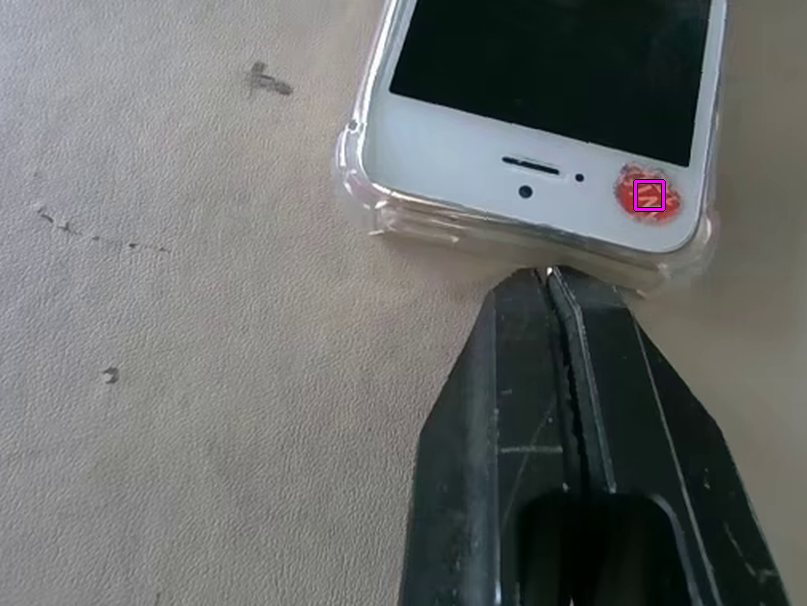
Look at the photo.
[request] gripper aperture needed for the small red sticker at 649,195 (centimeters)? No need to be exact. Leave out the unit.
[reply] 1
